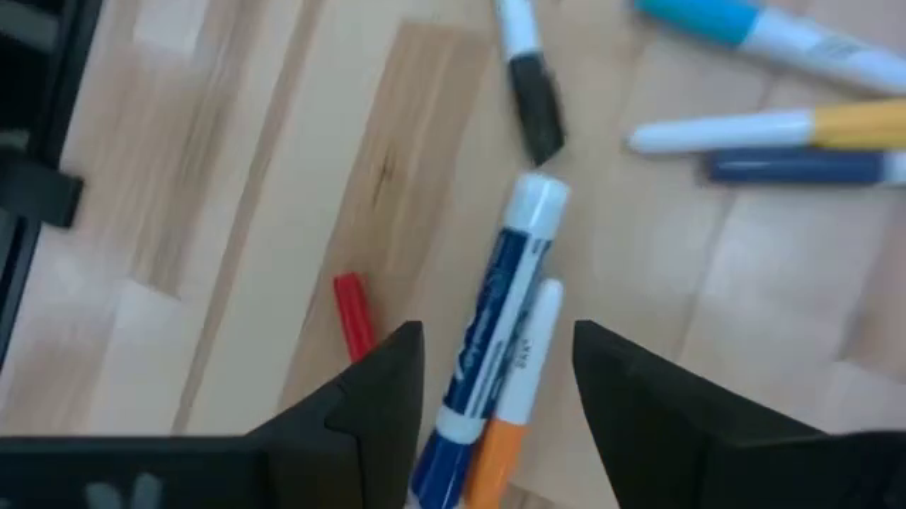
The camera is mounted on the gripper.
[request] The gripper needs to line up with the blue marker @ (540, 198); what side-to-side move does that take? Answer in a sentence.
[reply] Measured left/right from the fingertips, the blue marker @ (540, 198) sits 0.7 inches right.
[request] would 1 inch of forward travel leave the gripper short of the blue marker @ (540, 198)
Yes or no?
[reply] yes
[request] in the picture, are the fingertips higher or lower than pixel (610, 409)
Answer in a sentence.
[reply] In the picture, the fingertips appear higher than pixel (610, 409).
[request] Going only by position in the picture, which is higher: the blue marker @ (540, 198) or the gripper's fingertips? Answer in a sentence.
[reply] The blue marker @ (540, 198) is higher in the picture.
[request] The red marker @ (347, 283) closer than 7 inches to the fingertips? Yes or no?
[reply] yes
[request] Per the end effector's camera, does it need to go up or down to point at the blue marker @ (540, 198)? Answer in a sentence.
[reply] From the wrist cam's viewpoint, getting the tool on the blue marker @ (540, 198) means going up.
